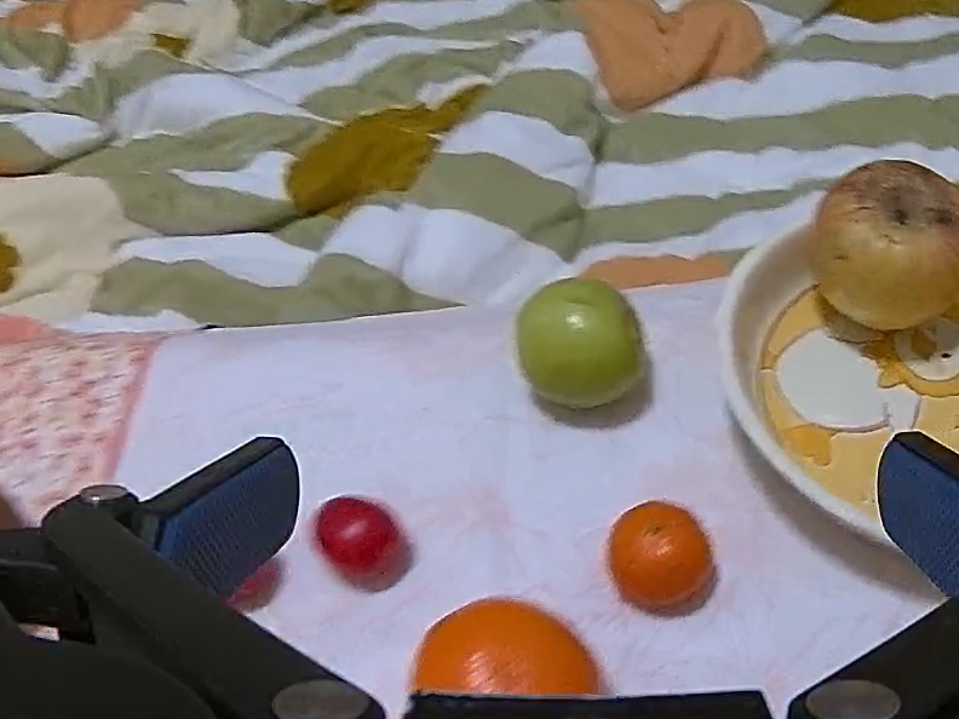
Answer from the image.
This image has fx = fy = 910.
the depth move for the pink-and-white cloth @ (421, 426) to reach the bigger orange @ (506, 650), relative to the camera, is closer
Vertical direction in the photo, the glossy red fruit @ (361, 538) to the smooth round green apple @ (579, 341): up.
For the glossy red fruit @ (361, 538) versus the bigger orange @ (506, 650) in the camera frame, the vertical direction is up.
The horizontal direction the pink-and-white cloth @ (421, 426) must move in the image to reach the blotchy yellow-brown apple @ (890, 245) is right.
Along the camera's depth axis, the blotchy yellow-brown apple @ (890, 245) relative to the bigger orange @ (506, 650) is farther.
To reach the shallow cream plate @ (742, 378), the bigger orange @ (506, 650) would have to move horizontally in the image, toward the right.
